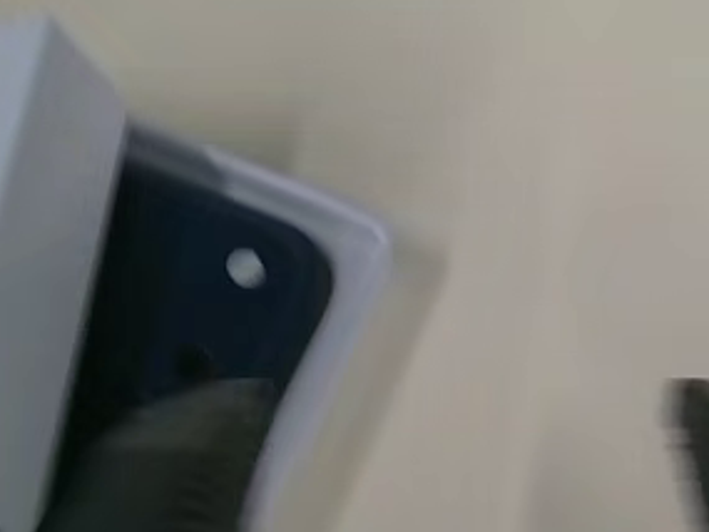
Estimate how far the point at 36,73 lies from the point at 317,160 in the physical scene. 7.6 cm
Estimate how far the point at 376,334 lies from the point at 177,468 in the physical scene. 11.1 cm
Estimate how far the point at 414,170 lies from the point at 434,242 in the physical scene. 1.7 cm
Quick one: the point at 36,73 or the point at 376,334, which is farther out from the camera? the point at 376,334
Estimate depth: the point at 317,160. 20.3 cm
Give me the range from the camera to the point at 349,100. 20.9 cm
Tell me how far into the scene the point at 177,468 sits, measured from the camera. 7.6 cm
